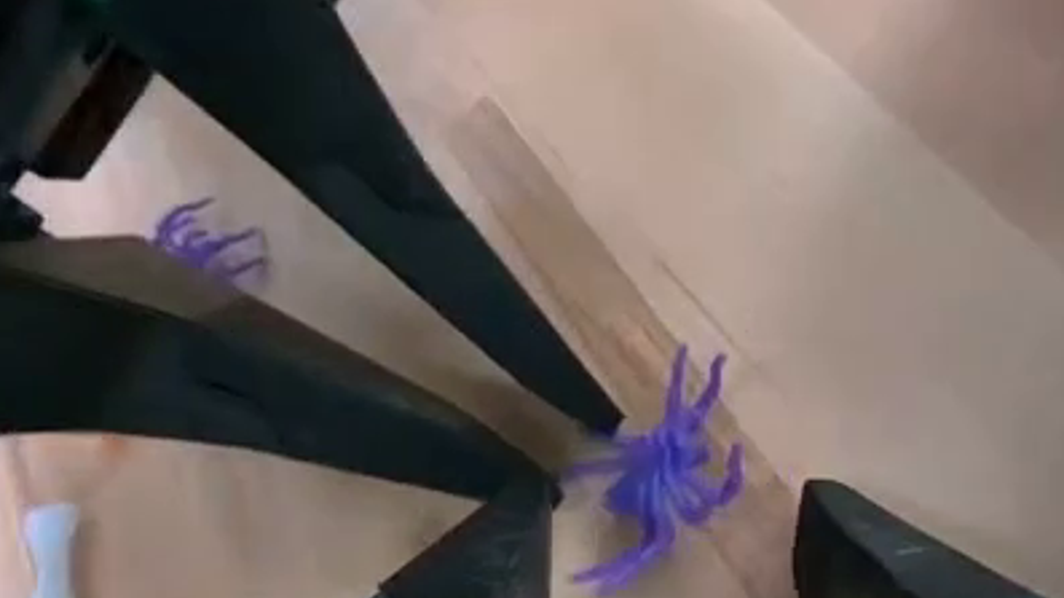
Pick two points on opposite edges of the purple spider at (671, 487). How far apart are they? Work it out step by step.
Real span ≈ 1.7 cm
Edge pixels: (617, 438), (706, 519)
Apparent span = √((706 − 617)² + (519 − 438)²) = 120 px
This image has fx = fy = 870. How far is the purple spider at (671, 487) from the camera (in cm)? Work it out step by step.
Distance from the camera = focal length × real span ÷ apparent span = 870 × 1.7 ÷ 120 = 12.3 cm
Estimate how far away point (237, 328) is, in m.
0.101
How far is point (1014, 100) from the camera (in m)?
0.118
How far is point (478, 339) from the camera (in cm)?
10.9
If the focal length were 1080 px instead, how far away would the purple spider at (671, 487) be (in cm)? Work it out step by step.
Distance from the camera = focal length × real span ÷ apparent span = 1080 × 1.7 ÷ 120 = 15.3 cm
